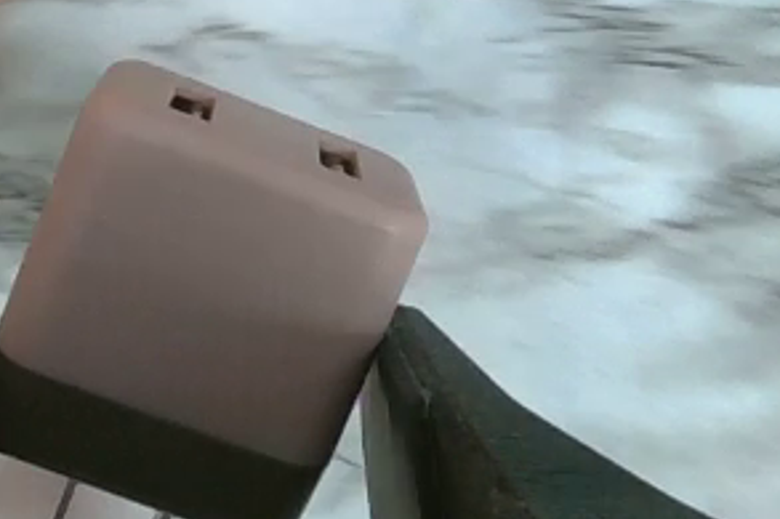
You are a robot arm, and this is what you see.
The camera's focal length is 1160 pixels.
Input: In the real world, how wide is the plug at pixel x=227, y=240?
A: 0.08 m B: 0.04 m C: 0.15 m D: 0.02 m
Output: B: 0.04 m
